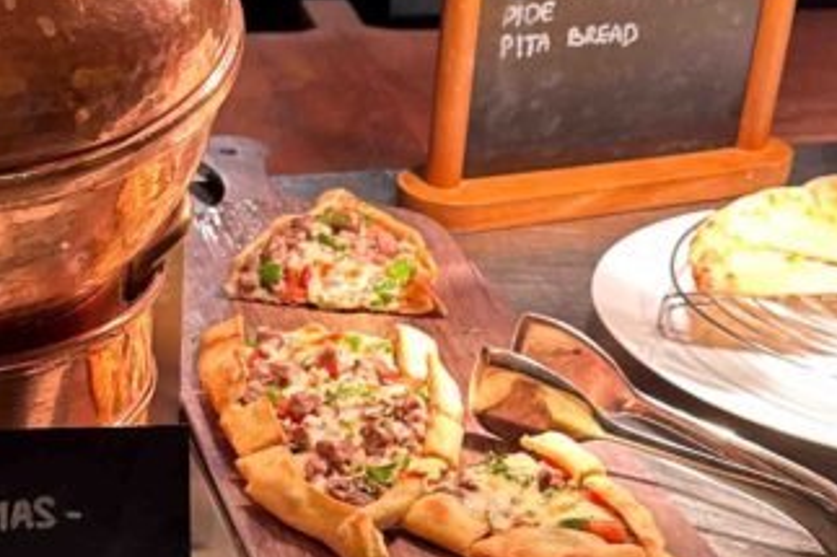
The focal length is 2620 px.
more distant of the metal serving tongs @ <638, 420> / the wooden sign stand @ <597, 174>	the wooden sign stand
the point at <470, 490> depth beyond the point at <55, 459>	19.5 cm
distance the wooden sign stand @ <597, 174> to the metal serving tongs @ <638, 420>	29.7 cm
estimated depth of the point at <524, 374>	121.5 cm
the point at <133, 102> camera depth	93.1 cm
